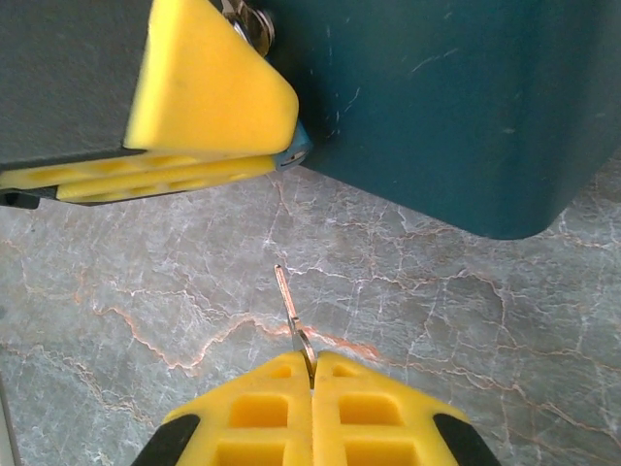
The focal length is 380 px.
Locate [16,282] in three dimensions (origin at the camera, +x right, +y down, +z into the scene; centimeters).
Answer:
(-27.0, 4.8, 34.0)

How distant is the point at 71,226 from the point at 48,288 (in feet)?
0.18

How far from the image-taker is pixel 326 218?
0.20 m

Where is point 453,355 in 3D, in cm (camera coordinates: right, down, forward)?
(5.2, 4.7, 14.1)

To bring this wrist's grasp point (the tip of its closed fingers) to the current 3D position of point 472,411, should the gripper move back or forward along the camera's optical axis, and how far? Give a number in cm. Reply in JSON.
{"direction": "forward", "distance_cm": 3.7}

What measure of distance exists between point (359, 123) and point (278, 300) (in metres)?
0.12

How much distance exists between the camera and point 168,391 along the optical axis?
7.92 inches

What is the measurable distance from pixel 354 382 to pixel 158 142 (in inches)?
2.33

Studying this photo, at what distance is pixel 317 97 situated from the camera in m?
0.10

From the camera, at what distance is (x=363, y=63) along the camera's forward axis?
0.08 m

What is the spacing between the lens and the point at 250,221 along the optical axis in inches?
8.76

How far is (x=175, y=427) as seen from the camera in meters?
0.06

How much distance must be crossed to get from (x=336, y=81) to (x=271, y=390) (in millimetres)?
71

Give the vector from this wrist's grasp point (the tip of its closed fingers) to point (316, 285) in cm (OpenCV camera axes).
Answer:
(0.1, -0.8, 8.9)

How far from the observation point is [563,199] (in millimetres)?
84

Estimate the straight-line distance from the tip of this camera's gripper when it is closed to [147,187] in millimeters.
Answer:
68

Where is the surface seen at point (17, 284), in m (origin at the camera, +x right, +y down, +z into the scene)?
(-0.266, 0.049, 0.336)

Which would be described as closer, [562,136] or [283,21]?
[562,136]

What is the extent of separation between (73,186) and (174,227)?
16.8 centimetres

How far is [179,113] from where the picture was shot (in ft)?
0.23

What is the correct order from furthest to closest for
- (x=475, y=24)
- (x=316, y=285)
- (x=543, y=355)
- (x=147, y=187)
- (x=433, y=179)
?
(x=316, y=285) > (x=543, y=355) > (x=147, y=187) > (x=433, y=179) > (x=475, y=24)

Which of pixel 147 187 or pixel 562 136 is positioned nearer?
pixel 562 136

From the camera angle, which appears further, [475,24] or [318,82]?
[318,82]

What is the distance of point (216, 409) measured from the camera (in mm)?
66

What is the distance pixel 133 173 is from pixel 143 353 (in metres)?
0.17

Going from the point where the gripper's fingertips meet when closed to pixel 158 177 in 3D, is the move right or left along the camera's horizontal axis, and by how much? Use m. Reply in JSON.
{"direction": "left", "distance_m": 0.039}

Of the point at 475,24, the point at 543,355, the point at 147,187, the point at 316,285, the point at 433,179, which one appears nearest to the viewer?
the point at 475,24
